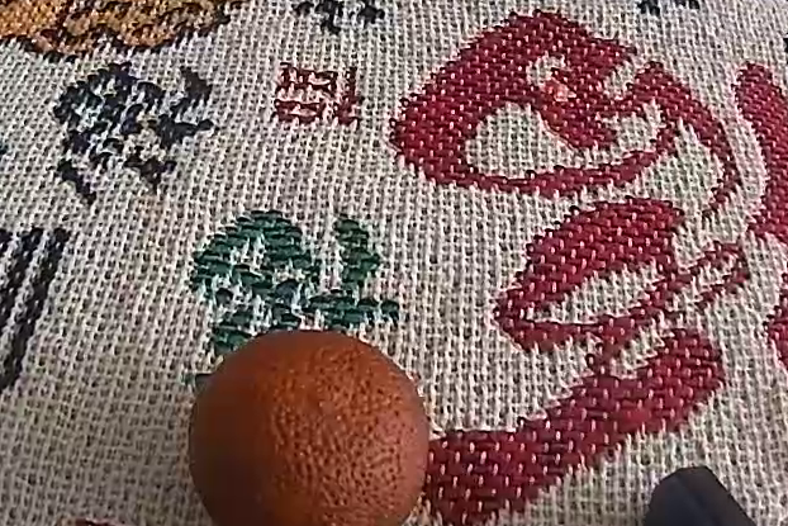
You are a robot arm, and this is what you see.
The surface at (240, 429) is 2.4 cm above the work surface.
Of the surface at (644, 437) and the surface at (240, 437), the surface at (240, 437) is higher.
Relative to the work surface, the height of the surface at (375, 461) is 2.2 cm.
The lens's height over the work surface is 11.1 cm.
